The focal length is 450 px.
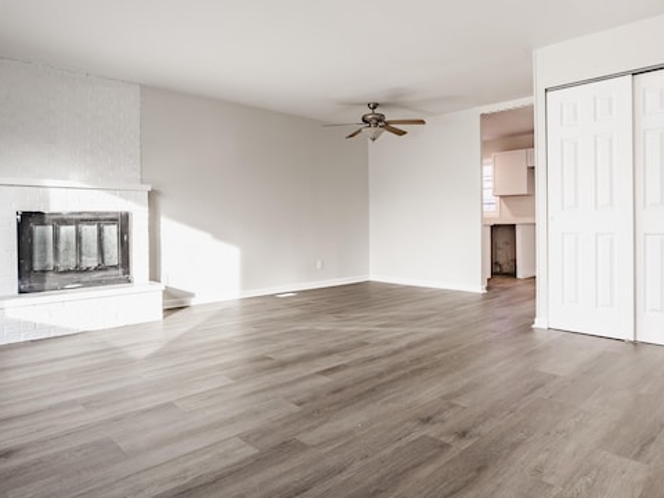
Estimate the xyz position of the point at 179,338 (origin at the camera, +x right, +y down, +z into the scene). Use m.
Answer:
(-1.35, 0.79, 3.86)

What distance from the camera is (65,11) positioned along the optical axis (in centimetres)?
324

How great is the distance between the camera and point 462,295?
6279mm

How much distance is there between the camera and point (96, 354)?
3.34 m

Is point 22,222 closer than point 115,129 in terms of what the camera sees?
Yes

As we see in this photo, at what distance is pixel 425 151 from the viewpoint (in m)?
7.17

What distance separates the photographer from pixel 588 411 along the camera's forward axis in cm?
242

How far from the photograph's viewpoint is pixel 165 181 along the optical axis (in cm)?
524

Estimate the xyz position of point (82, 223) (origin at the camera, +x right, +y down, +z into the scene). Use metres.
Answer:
(-2.56, -0.26, 4.42)

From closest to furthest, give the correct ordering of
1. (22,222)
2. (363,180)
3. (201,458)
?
(201,458) → (22,222) → (363,180)

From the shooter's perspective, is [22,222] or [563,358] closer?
[563,358]

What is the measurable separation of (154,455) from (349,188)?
6.13 meters

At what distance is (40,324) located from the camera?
3825mm

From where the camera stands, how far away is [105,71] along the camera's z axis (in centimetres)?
455

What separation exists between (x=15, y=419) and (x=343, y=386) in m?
1.77

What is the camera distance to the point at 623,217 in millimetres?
3889

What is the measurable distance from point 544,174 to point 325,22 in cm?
242

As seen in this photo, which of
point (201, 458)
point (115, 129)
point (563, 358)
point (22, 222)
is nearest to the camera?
point (201, 458)

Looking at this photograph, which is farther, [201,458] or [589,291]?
[589,291]

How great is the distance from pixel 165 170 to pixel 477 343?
12.8ft

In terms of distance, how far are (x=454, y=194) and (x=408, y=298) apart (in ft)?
6.20

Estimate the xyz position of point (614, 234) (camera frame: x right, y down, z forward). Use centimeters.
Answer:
(236, -12, 394)

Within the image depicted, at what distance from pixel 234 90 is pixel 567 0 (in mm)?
3525
